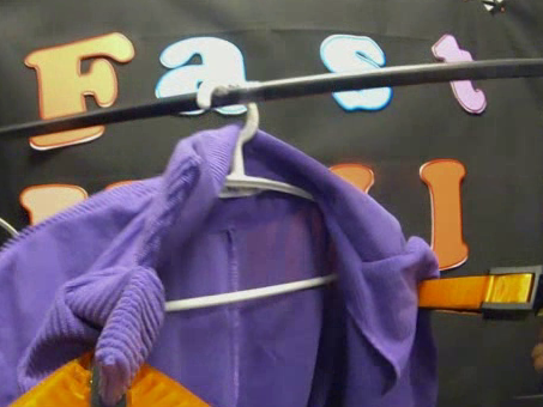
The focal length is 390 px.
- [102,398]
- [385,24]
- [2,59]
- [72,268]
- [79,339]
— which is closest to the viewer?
[102,398]

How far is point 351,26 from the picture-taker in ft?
3.198

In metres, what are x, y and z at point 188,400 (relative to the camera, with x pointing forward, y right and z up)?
(0.106, -0.019, -0.071)

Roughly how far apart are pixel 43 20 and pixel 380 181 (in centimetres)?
96.7

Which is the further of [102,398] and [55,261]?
[55,261]

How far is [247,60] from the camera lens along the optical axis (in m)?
0.850

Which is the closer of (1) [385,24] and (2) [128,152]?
(2) [128,152]

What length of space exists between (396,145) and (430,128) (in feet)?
0.407

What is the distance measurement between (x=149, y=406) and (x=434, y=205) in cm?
92.6

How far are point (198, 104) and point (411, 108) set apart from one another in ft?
2.667

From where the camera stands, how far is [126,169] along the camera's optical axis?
73.0 cm

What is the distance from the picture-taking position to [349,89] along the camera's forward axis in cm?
30.8

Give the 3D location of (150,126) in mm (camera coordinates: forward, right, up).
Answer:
(759, -249, 185)

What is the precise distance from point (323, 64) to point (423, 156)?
14.19 inches

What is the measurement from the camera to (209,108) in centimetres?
29.6

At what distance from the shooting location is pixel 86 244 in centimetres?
20.3

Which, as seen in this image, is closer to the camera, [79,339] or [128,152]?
[79,339]

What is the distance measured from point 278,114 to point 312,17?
377 millimetres

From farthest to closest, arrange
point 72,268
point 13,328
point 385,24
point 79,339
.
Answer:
point 385,24
point 72,268
point 13,328
point 79,339

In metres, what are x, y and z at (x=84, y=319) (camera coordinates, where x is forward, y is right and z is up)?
(0.141, -0.074, -0.058)

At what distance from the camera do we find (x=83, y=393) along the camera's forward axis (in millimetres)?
97

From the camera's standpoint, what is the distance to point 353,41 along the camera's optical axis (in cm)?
94.2

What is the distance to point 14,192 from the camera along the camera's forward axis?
686 millimetres
